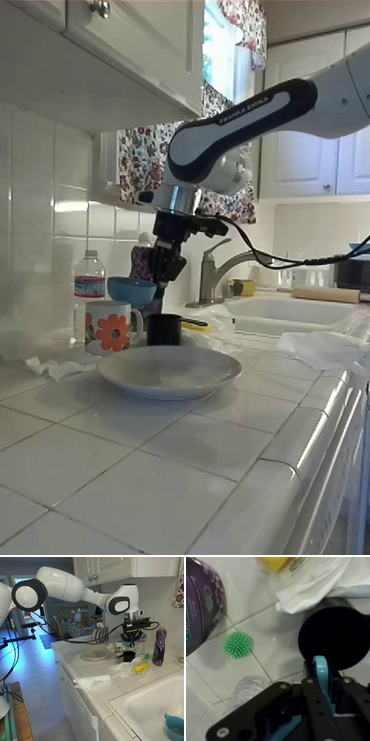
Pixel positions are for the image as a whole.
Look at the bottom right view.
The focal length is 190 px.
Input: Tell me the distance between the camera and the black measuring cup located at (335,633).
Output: 9.6 inches
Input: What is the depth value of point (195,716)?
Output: 13.0 inches
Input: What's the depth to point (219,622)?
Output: 11.0 inches
